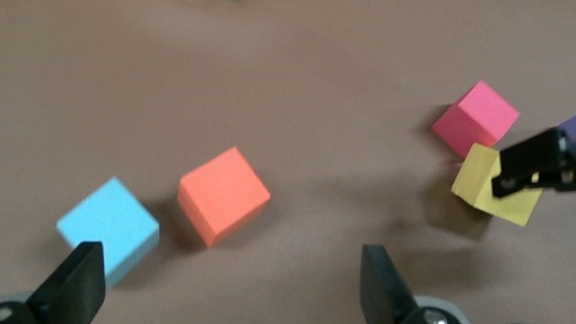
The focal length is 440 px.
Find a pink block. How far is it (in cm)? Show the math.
Location: (479, 119)
Opposite edges: (452, 147), (500, 96)
Size in pixels = √((500 - 452)² + (147 - 96)²) = 70 px
True size ≈ 8.3 cm
Distance = focal length × true size / size in pixels = 440 × 8.3 / 70 = 52.2 cm
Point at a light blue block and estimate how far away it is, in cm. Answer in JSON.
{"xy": [111, 216], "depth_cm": 36.5}
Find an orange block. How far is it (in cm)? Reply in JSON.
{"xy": [220, 195], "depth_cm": 39.5}
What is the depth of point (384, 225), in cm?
47.9
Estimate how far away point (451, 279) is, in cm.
46.4
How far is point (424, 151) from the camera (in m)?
0.54
